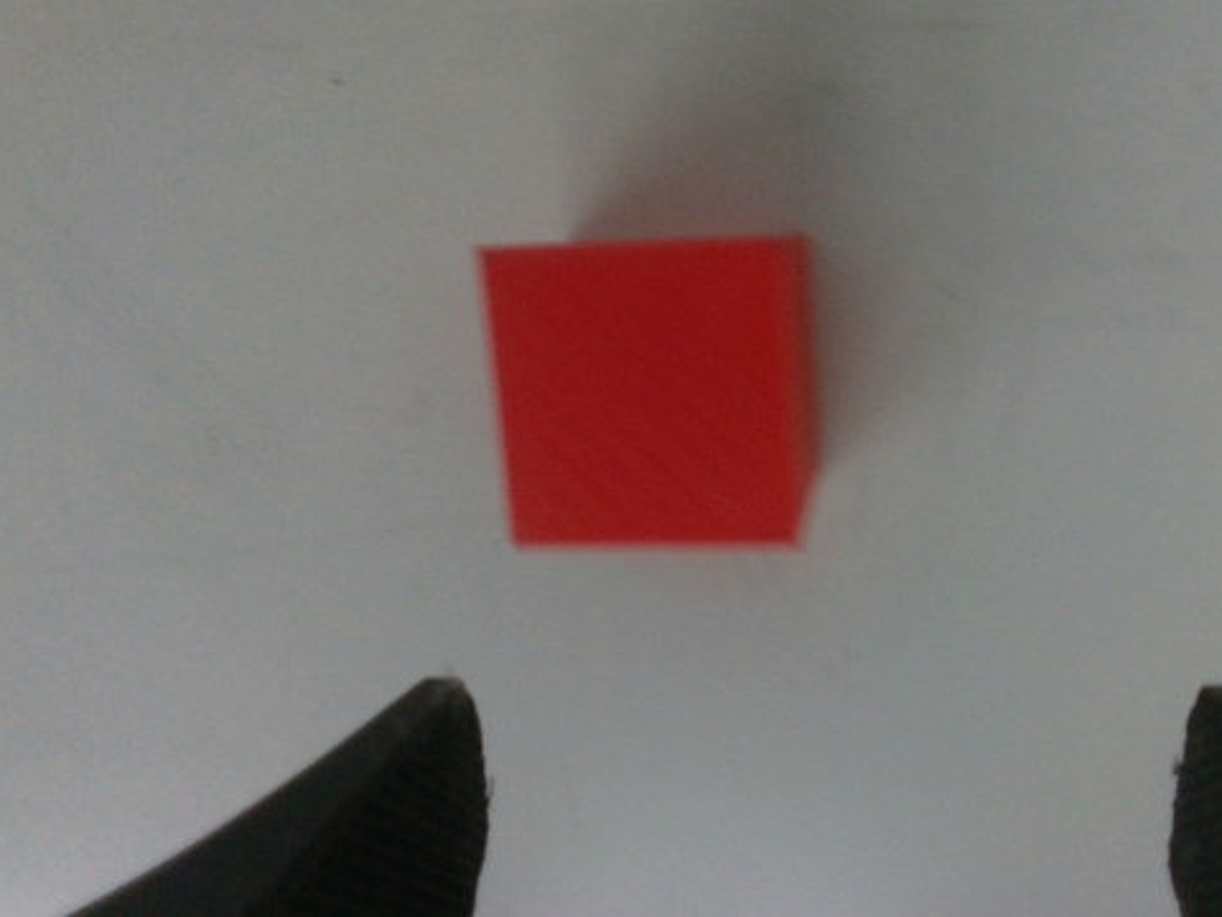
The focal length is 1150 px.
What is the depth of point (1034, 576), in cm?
23.5
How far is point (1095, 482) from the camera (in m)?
0.229
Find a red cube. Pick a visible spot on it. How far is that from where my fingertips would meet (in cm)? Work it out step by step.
Where the fingertips would meet: at (820, 775), depth: about 11.9 cm
Red cube: at (645, 390), depth: about 17.9 cm
Ahead = object depth - fingertip depth = 17.9 - 11.9 = 6.0 cm
Right of the fingertips: about -2.4 cm
Down from the fingertips: about -4.3 cm
Straight-line distance = sqrt(ahead^2 + right^2 + down^2) = sqrt(6.0^2 + (-2.4)^2 + (-4.3)^2) = 7.8 cm
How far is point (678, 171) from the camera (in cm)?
22.5
